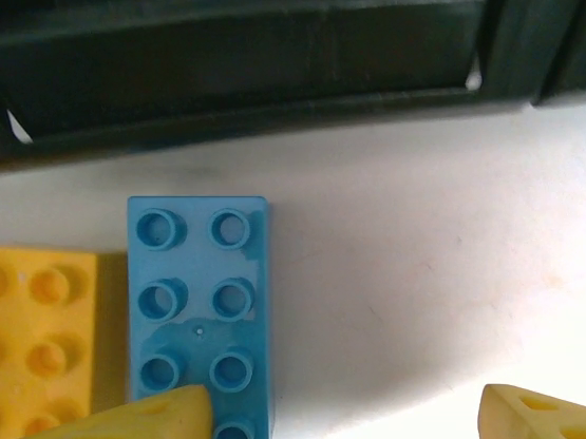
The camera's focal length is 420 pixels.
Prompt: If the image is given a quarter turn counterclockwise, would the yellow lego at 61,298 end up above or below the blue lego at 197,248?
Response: below

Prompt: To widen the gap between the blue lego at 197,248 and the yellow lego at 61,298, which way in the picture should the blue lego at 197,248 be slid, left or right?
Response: right

